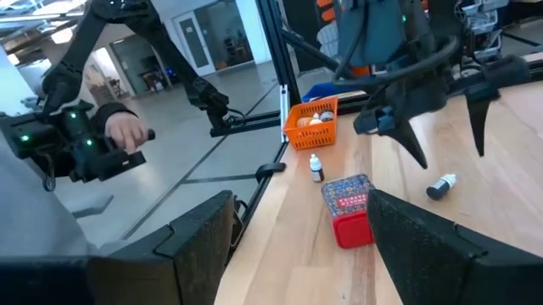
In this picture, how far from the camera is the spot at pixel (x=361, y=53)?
26.8 centimetres.
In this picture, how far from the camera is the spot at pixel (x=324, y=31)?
258.0 centimetres.
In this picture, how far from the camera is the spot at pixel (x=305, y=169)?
52.0 centimetres.
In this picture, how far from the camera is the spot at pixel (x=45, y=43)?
432.8 centimetres.
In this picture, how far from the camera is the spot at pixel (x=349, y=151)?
52.9 centimetres.
